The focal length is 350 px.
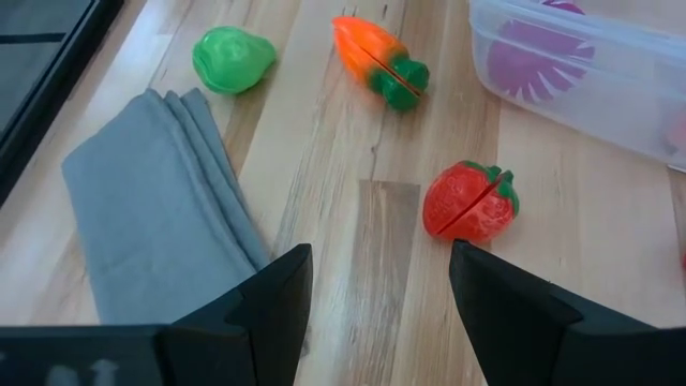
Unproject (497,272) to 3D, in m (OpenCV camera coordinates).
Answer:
(0.035, 0.018, 0.080)

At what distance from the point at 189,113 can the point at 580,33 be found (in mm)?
267

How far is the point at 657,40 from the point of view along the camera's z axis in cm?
12.9

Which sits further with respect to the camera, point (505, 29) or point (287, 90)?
point (287, 90)

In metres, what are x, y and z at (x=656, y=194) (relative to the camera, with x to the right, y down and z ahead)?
(0.167, -0.001, 0.185)

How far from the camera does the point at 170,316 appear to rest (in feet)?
0.68

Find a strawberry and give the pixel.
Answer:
(470, 204)

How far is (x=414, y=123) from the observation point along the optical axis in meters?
0.24

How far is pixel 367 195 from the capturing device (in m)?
0.23

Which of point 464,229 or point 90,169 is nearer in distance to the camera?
point 464,229

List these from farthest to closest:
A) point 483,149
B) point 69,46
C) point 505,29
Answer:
point 69,46 → point 483,149 → point 505,29

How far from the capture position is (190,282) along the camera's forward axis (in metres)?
0.21

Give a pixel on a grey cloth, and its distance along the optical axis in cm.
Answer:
(161, 214), 23.8 cm

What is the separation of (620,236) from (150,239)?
0.924 feet

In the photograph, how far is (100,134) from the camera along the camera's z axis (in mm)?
283

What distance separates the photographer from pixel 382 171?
0.23 meters

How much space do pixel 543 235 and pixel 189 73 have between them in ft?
1.02

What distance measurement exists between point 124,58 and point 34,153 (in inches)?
4.85

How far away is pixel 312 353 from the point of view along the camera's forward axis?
0.20 m
